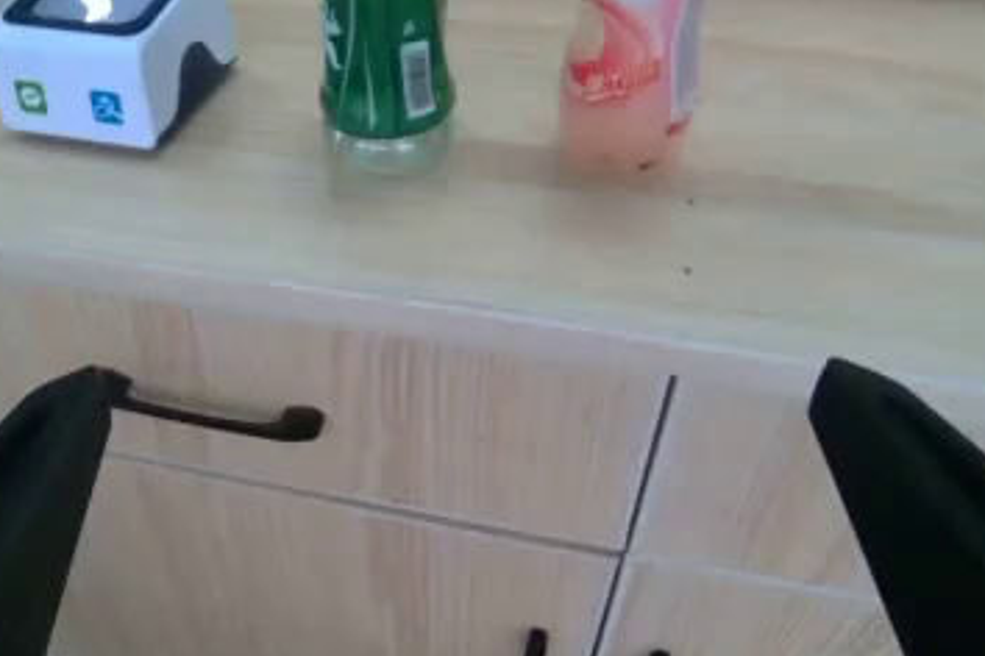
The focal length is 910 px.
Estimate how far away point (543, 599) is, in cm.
55.2
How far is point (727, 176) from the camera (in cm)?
48.7
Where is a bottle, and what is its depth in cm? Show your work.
Location: (630, 98)
Edges: (573, 40), (700, 56)
Size in pixels = sqrt((700 - 573)^2 + (56 - 40)^2) = 128 px
True size ≈ 6.0 cm
Depth = focal length * true size / size in pixels = 910 * 6.0 / 128 = 42.7 cm
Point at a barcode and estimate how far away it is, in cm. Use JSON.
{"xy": [418, 54], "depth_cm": 43.0}
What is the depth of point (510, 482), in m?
0.470
